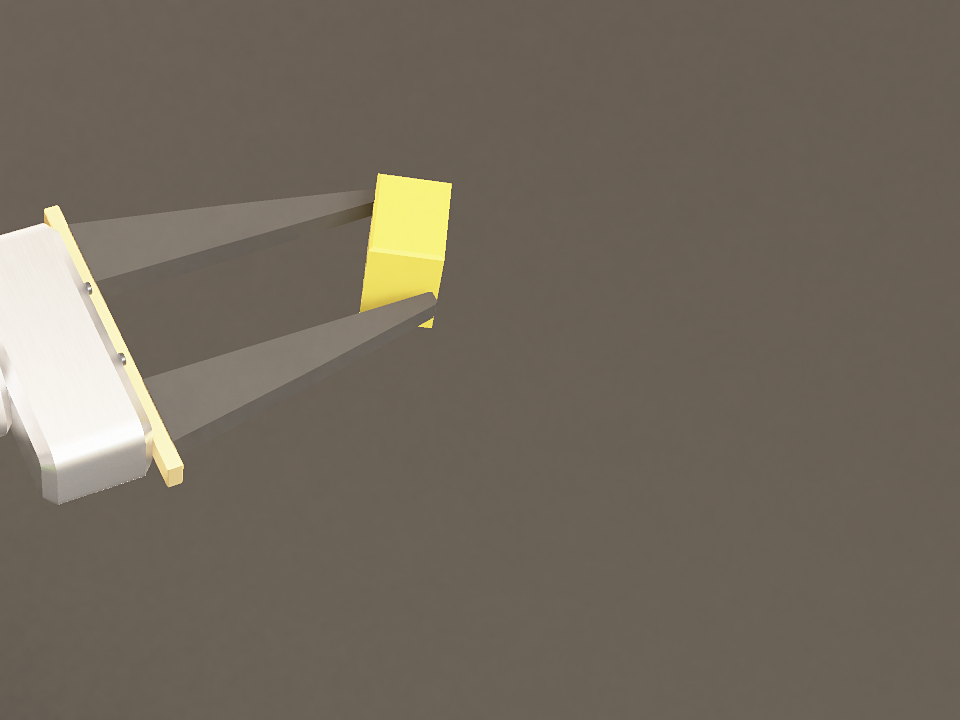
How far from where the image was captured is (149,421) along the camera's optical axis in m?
0.81

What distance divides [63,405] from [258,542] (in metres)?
1.40

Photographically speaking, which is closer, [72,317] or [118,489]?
[72,317]

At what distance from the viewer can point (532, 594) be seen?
2.16 m

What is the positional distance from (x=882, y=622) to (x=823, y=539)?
10.8 centimetres

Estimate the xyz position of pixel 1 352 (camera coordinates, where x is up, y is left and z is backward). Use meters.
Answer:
(0.003, 0.170, -0.812)

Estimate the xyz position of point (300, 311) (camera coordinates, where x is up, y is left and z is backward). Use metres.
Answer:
(0.051, 0.188, -2.399)

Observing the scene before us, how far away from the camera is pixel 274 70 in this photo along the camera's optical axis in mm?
2664

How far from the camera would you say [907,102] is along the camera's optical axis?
2.67 m

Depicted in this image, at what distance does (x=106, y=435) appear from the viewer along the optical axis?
2.613 feet

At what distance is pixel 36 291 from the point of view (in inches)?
32.57

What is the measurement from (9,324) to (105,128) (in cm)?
180.2

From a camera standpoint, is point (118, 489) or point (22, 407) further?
point (118, 489)

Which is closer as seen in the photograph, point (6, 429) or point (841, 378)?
point (6, 429)

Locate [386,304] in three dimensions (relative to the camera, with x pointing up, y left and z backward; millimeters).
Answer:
(21, 36, -877)

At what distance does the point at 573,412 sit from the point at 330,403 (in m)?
0.25

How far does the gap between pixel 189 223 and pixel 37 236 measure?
5.9 centimetres

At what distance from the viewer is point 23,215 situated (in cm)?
248.2

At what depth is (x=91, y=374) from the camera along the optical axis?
0.81 meters

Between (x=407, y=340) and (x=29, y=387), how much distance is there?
5.169 ft

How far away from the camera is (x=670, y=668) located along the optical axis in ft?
6.90
